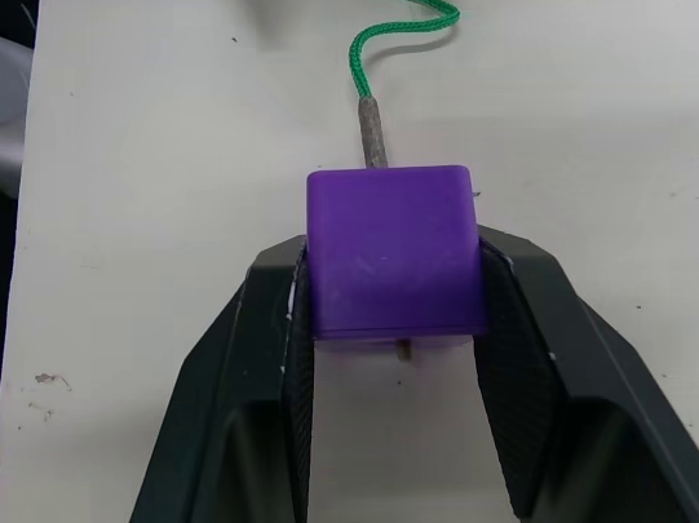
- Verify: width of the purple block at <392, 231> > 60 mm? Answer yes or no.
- no
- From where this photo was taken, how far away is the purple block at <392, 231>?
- ~8.4 cm
